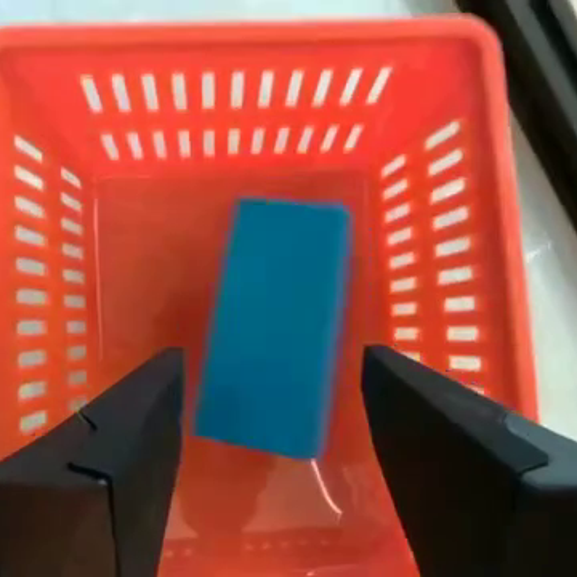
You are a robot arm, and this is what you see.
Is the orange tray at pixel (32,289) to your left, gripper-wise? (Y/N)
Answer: Y
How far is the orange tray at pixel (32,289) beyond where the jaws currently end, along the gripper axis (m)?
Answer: approx. 0.017 m
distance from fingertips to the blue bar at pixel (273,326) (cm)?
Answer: approx. 2.3 cm
